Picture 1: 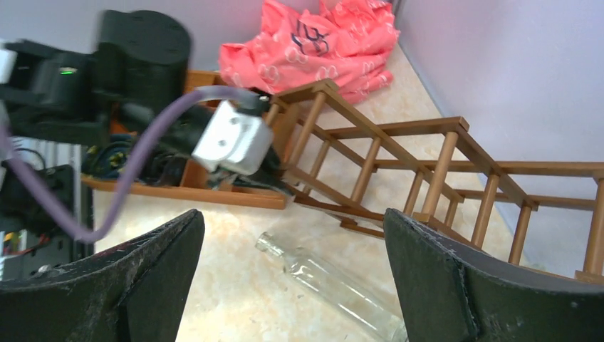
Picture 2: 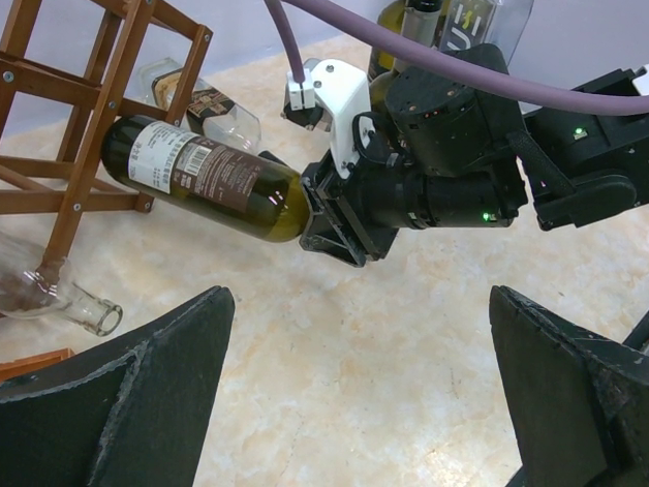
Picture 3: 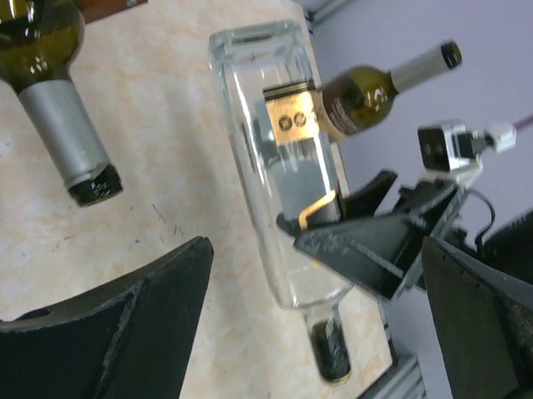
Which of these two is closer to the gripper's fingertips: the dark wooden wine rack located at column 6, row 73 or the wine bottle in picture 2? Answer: wine bottle
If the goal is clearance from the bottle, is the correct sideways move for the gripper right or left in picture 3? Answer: right
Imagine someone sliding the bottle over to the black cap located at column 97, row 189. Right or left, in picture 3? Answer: right
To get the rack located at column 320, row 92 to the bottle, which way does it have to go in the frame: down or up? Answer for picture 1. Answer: down
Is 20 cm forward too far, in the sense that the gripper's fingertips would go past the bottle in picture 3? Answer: Yes
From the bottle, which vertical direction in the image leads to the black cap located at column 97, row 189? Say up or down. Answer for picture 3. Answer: down
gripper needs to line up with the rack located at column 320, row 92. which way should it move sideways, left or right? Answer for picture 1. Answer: right
